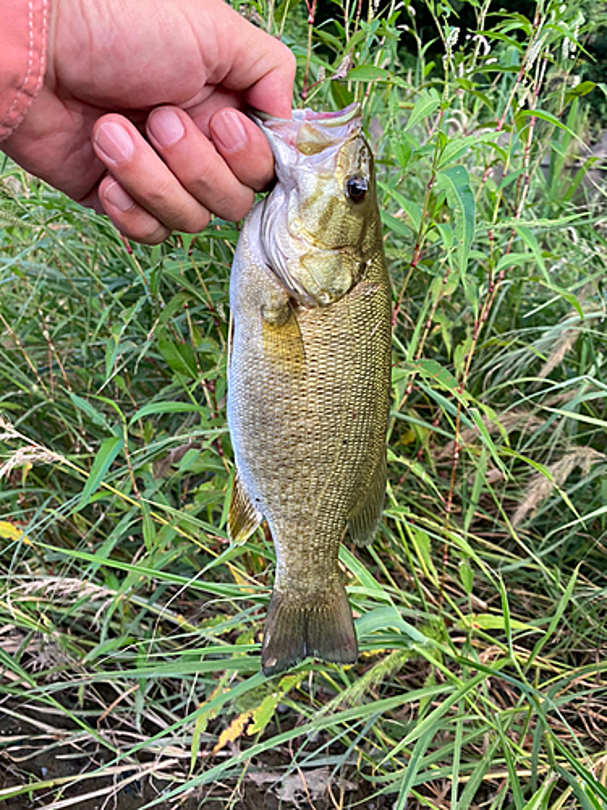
Query: From where this photo was taken, how far away is the green leaf near (460, 209)?
Result: Roughly 24.7 inches
